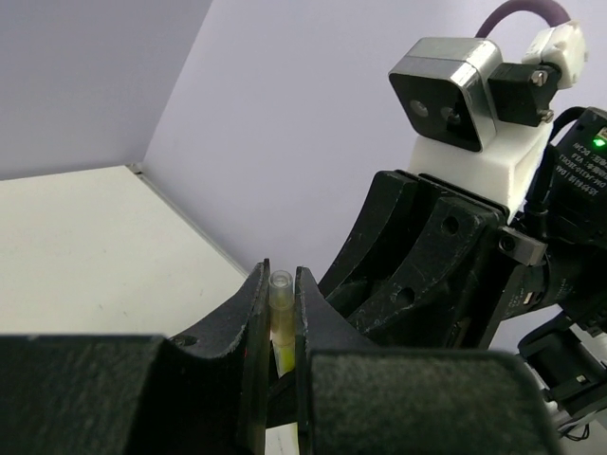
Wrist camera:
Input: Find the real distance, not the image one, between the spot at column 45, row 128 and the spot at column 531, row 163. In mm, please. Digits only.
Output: 746
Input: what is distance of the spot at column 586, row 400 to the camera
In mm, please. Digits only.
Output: 398
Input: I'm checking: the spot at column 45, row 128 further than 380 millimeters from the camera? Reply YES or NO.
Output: YES
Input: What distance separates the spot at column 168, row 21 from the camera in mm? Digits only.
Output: 692
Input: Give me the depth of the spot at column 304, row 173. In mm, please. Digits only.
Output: 756
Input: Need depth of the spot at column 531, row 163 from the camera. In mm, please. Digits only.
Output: 154
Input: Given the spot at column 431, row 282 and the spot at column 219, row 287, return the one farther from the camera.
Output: spot at column 219, row 287
